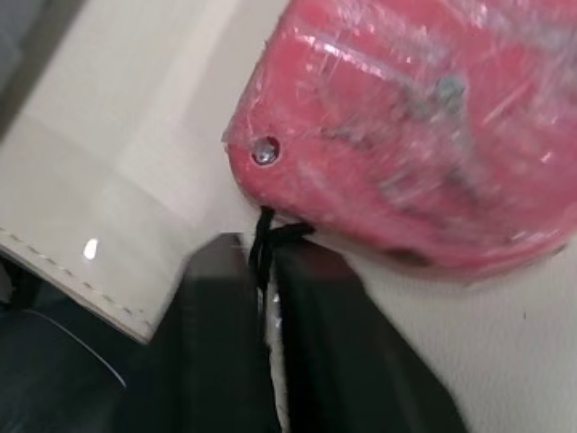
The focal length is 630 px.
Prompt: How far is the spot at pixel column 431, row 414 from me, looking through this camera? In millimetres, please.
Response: 66

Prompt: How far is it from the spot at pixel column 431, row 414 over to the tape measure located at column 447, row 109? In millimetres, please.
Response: 47

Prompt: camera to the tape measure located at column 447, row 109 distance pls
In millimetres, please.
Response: 95

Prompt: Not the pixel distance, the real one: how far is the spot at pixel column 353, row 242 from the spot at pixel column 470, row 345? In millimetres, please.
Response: 25

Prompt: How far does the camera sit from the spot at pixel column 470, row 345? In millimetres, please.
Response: 103

